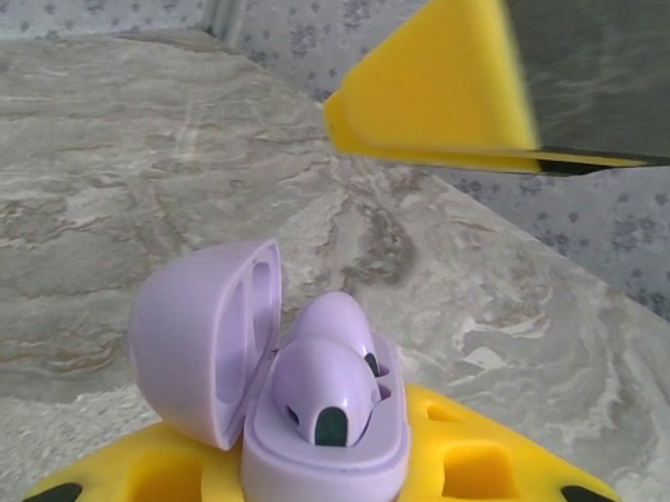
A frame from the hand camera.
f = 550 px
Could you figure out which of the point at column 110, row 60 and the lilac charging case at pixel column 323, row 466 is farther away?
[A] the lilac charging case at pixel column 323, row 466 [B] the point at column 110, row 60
B

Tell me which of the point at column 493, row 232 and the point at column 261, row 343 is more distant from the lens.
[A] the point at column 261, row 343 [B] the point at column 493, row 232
B

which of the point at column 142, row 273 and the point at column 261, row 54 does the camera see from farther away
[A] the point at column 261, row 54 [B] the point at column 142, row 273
A

